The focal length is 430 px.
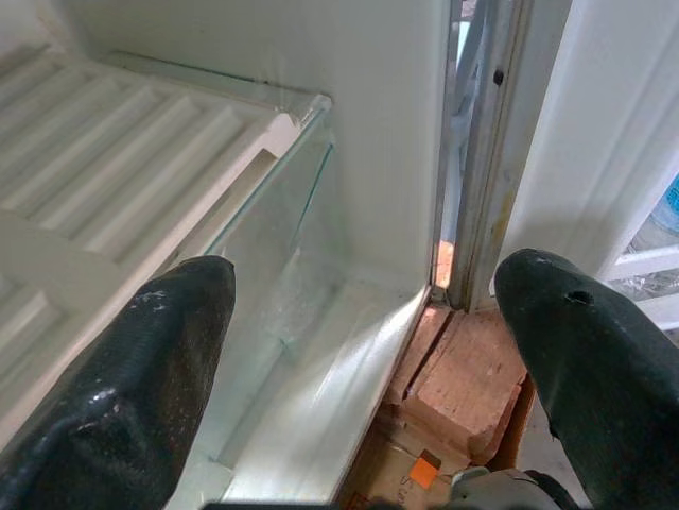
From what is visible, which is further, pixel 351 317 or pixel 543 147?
pixel 351 317

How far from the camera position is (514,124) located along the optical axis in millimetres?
272

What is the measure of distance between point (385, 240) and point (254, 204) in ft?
0.624

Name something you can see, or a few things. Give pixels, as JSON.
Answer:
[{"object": "glass-fronted crisper drawer", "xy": [270, 320]}]

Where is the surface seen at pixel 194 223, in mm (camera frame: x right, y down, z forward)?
(-73, -15, 214)

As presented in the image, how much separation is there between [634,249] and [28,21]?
19.66 inches

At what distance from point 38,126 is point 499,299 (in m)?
0.285

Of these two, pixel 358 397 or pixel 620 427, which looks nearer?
pixel 620 427

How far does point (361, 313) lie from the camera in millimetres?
437

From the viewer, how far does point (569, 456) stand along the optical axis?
0.254 feet

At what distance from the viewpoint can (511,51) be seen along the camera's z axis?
23.8 centimetres

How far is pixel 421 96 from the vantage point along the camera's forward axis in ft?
0.914

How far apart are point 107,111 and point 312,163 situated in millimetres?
133

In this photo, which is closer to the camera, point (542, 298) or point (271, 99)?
point (542, 298)

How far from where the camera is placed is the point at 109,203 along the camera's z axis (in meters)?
0.210

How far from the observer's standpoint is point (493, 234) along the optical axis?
36.6 centimetres

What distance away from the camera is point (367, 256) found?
455mm

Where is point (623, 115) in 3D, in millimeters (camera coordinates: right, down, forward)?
(158, -79, 243)
